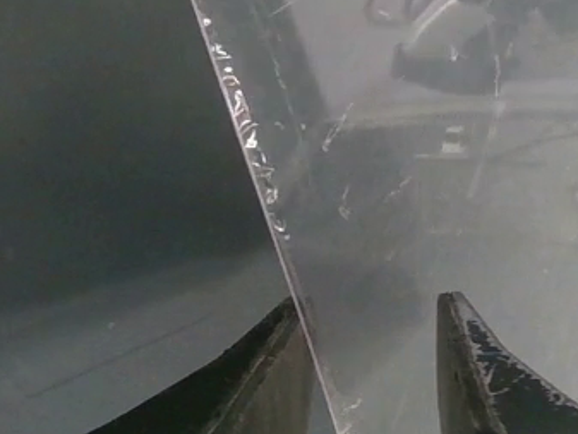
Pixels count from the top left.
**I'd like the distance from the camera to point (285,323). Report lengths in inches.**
approx. 4.9 inches

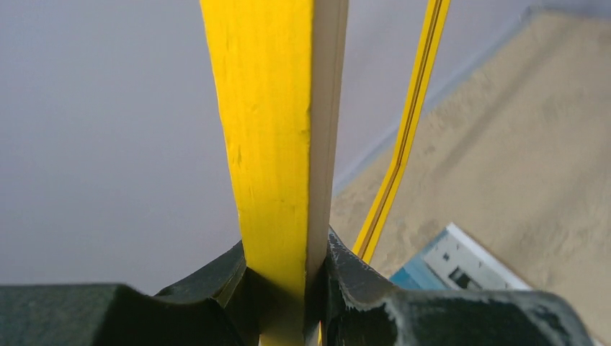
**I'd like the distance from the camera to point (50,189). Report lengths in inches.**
approx. 16.4 inches

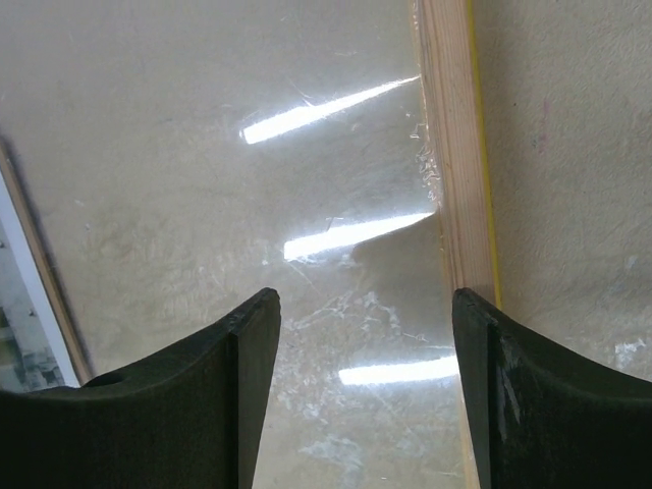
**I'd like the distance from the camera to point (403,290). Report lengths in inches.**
approx. 7.0 inches

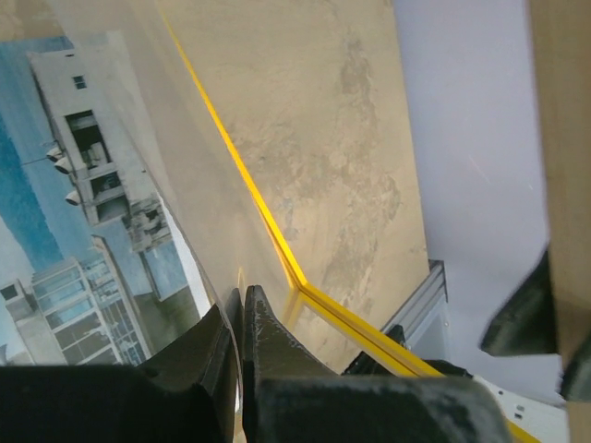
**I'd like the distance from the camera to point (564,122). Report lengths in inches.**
approx. 4.1 inches

